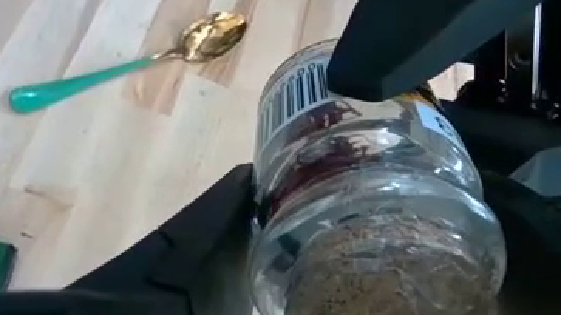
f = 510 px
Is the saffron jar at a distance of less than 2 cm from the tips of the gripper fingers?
No
